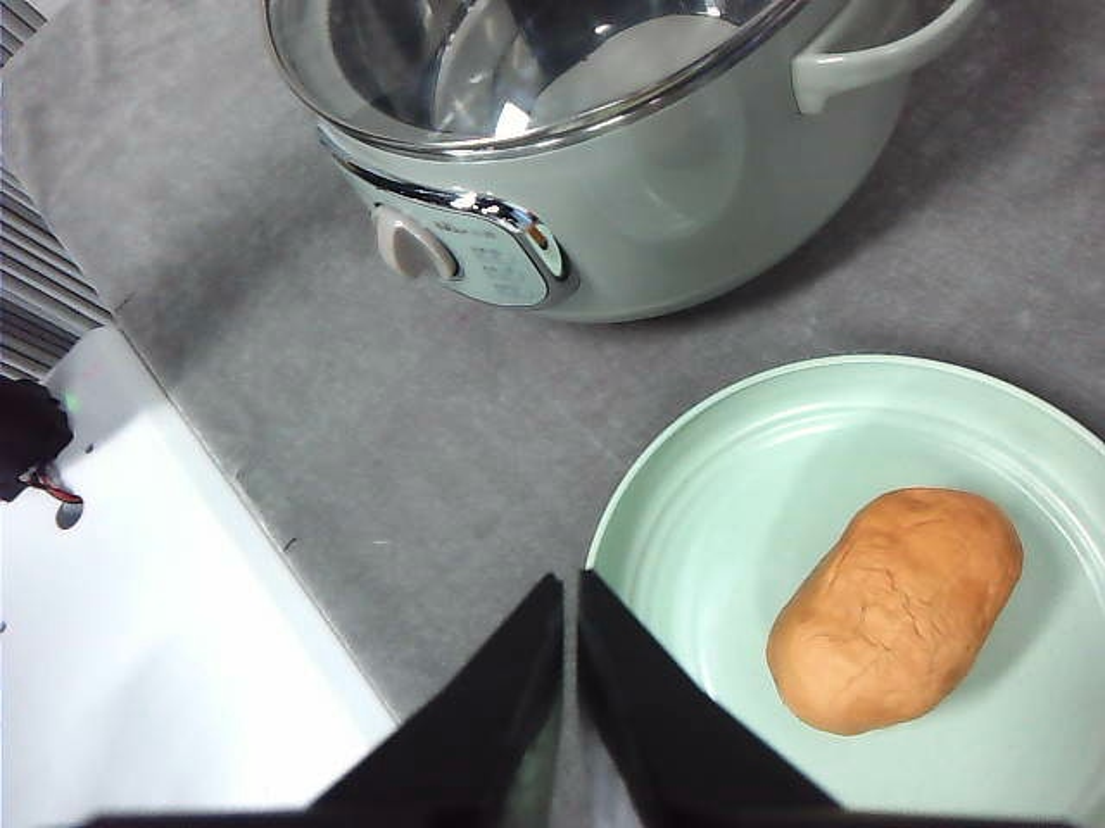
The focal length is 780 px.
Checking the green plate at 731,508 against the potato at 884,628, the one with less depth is the potato.
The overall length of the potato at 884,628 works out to 0.09m.
